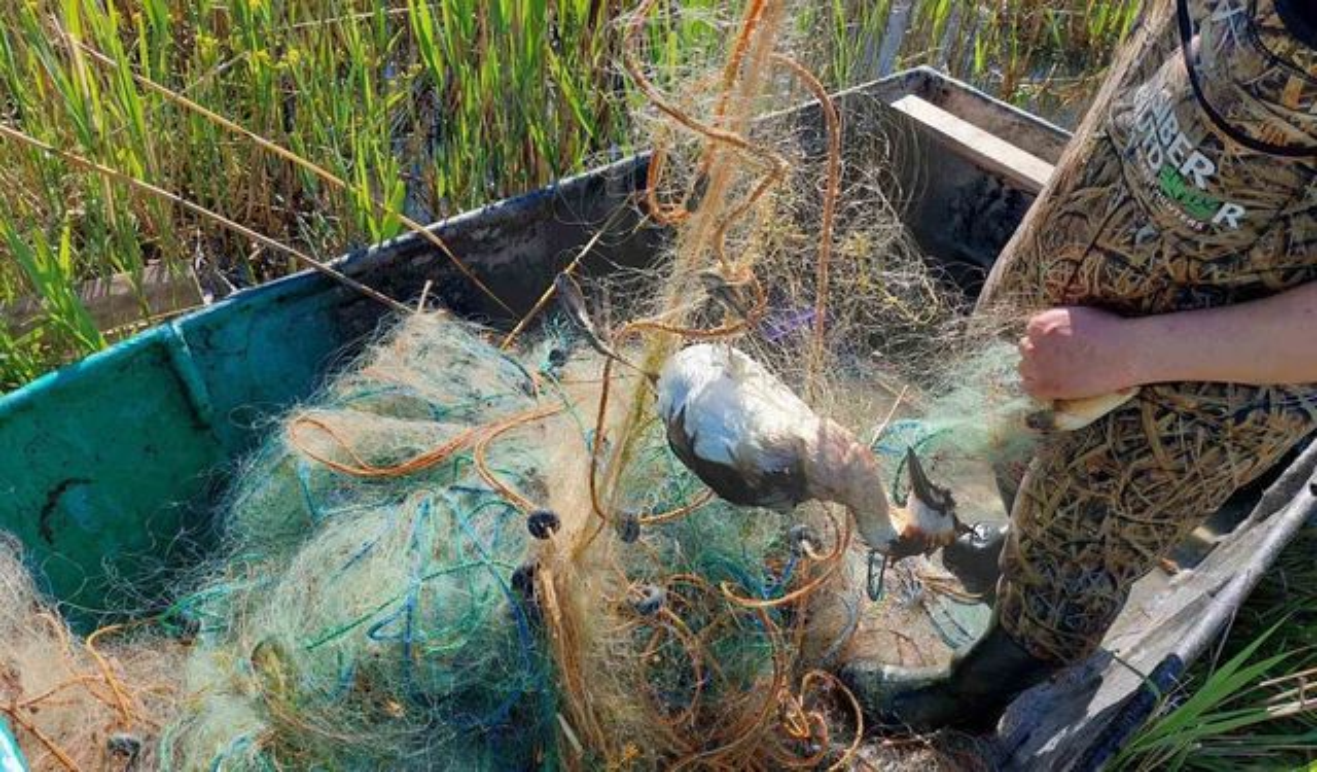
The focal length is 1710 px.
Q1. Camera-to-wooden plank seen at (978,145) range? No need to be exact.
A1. 6 ft.

